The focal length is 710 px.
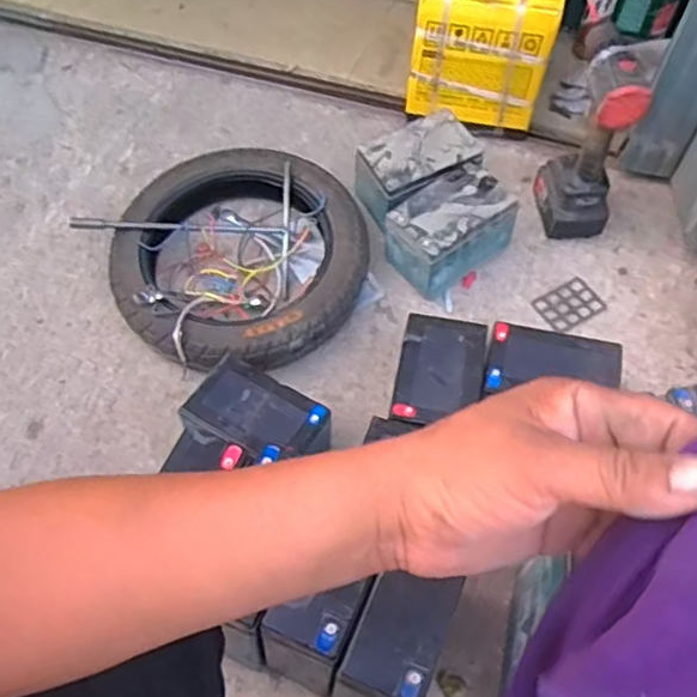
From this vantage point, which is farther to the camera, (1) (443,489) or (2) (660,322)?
(2) (660,322)

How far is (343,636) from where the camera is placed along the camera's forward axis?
59.4 centimetres

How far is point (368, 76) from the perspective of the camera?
1.270 meters

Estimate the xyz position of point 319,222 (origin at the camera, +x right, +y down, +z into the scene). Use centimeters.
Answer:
(-4.5, -17.3, 100.6)

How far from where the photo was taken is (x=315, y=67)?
1280 mm

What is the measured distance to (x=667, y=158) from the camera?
1082 mm

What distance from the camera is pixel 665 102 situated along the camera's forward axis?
3.371 ft

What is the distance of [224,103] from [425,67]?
347 mm

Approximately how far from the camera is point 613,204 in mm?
1096

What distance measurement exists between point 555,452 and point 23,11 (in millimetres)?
1496

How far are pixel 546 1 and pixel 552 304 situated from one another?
41.1 cm

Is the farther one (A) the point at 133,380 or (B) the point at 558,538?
(A) the point at 133,380

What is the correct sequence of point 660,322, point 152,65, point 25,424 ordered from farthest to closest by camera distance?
point 152,65 → point 660,322 → point 25,424

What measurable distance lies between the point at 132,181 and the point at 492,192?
1.852 ft

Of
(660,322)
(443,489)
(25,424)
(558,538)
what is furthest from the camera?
(660,322)

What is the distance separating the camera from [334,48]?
130.5 cm

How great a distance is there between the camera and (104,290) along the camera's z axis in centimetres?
100.5

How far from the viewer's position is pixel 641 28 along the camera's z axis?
46.51 inches

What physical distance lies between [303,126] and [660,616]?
103.6 cm

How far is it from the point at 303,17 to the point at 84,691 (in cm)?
128.3

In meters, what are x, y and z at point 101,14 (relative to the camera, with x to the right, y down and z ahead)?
(-0.481, -0.637, 1.386)

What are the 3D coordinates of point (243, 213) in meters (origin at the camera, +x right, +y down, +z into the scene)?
(-0.162, -0.200, 1.080)
